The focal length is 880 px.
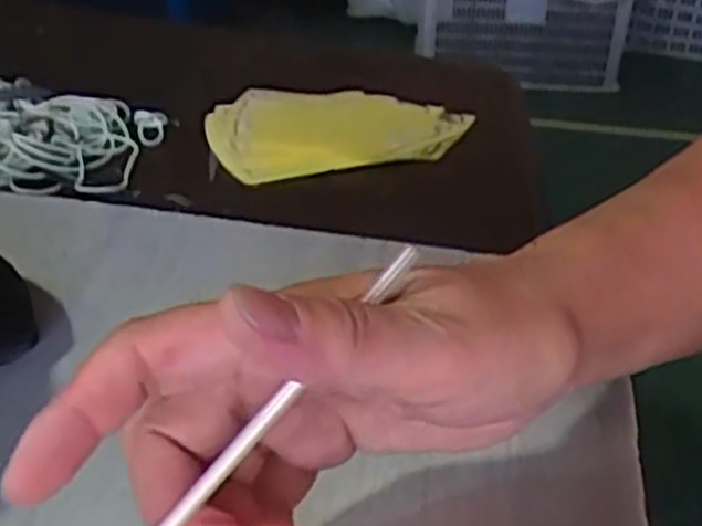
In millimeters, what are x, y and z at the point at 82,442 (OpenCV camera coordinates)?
(-65, 44, 214)

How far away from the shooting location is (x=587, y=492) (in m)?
0.30

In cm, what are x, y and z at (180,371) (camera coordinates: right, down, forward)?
(-4.2, 2.7, 21.7)

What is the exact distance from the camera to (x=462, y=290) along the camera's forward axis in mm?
219

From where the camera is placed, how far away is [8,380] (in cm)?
35.3

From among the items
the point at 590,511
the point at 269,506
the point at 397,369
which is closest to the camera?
the point at 397,369

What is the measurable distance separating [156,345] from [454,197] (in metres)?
0.41

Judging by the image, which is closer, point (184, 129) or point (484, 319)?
point (484, 319)

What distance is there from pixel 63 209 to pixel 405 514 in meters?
0.28

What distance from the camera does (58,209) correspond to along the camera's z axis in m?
0.48

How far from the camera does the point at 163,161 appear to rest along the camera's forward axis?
536 millimetres

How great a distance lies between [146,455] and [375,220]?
1.174 ft

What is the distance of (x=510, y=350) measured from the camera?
214 mm

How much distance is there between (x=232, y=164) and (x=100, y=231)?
0.322ft

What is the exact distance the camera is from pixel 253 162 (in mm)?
516

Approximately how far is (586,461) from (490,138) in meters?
0.32

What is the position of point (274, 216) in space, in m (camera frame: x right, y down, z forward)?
(-0.046, -0.029, 0.535)

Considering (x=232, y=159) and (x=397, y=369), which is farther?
(x=232, y=159)

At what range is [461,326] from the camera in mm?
210

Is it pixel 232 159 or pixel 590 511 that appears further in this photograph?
pixel 232 159

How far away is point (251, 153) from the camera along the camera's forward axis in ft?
1.73

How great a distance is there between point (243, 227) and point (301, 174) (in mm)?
73

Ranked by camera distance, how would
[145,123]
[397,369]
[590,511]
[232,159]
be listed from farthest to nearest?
[145,123], [232,159], [590,511], [397,369]
